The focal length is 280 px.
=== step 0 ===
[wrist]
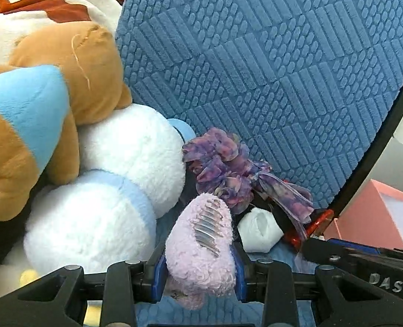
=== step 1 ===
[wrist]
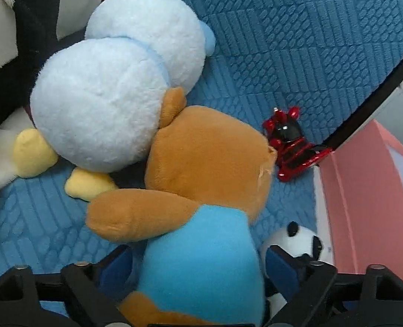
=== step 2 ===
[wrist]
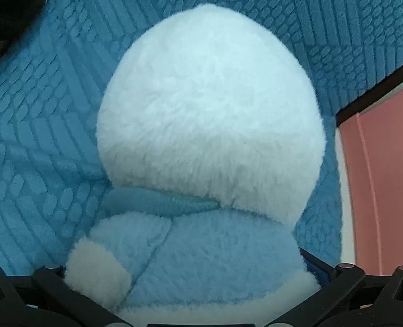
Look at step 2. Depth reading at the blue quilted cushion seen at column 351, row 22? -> 0.233 metres
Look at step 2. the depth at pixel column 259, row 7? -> 0.249 metres
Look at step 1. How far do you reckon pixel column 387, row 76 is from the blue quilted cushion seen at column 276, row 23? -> 0.180 metres
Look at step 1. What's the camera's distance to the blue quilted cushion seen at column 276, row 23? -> 0.323 metres
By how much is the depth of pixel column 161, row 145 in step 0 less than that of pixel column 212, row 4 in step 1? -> 0.071 metres
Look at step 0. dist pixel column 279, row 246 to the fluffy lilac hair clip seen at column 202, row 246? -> 0.241 metres
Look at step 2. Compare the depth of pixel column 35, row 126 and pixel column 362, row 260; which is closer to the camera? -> Pixel column 35, row 126
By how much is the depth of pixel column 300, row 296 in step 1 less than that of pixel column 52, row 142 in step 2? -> 0.112 metres
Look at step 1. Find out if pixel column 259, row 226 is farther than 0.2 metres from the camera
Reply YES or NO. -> YES
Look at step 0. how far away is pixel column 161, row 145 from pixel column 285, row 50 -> 0.181 metres
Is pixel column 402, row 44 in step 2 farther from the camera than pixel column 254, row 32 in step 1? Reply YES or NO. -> NO
